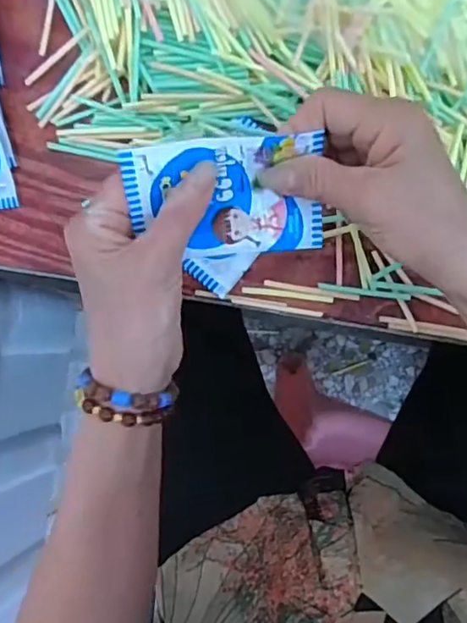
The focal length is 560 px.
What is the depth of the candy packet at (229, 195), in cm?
30.2
